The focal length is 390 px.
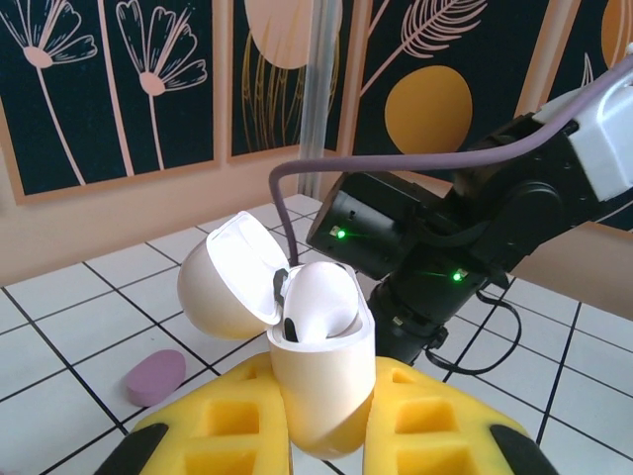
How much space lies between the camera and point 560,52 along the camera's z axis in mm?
604

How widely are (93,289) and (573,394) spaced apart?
603mm

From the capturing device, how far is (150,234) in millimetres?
670

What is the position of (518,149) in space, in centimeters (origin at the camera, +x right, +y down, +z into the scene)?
(10.8, -4.7, 20.5)

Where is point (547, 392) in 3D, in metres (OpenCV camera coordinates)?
(0.262, 0.171, 0.435)

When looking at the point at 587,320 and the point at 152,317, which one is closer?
the point at 152,317

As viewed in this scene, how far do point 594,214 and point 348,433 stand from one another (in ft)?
0.747

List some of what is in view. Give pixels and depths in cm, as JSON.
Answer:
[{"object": "open charging case", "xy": [321, 381], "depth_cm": 7.0}]

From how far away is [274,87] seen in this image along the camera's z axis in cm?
78.7

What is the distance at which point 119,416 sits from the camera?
1.166ft

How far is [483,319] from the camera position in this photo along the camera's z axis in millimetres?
551

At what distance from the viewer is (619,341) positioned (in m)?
0.535

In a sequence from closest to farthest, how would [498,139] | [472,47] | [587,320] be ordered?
[498,139] → [587,320] → [472,47]

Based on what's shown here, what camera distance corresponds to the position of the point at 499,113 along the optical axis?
2.232ft

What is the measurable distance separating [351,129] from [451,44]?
0.848 ft

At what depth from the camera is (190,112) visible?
654mm

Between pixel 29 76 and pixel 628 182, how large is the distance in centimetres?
59.6

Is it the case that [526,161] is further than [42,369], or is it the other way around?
[42,369]
